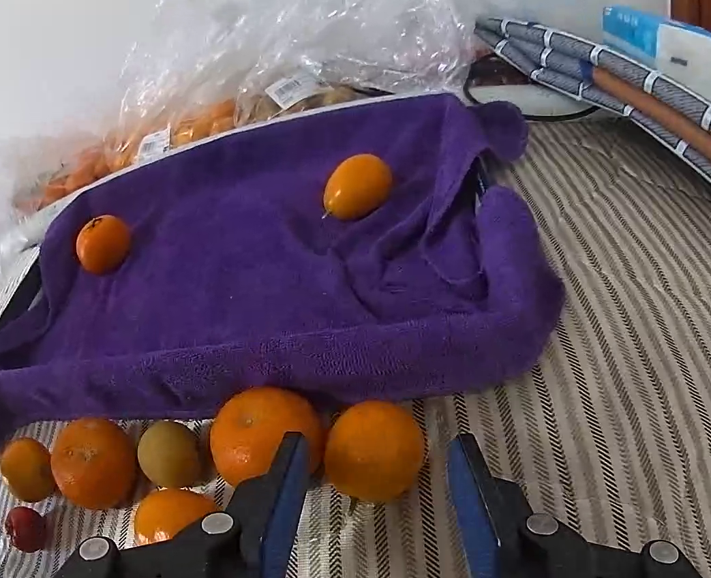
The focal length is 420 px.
pixel 137,321 camera depth (cm) = 21.9
pixel 203,505 depth estimate (cm) = 11.9
closer to camera (pixel 289,447 vs pixel 118,513) = pixel 289,447
further back: pixel 373,544 or pixel 317,256 = pixel 317,256
line length pixel 373,544 to pixel 137,321 (cm) = 17.9
pixel 140,290 depth (cm) = 23.9
